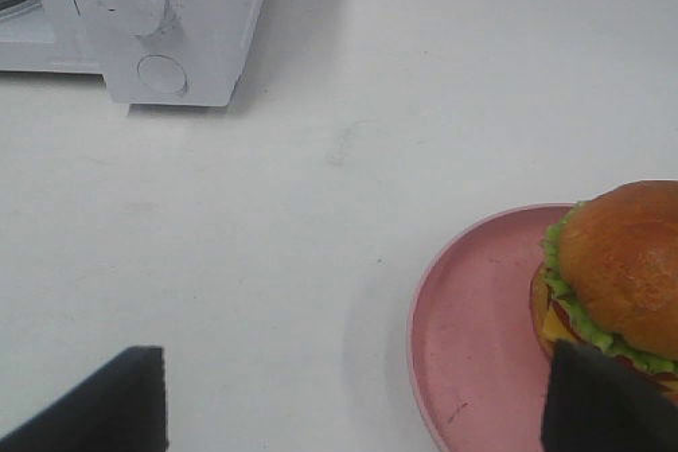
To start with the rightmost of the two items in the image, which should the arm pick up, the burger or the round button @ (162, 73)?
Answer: the burger
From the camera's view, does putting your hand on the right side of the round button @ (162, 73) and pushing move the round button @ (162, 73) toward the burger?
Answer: no
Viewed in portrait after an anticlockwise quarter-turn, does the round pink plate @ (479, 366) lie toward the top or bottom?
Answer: top
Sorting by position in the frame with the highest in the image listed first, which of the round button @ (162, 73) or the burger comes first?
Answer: the round button
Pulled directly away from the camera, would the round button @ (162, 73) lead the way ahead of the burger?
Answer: yes
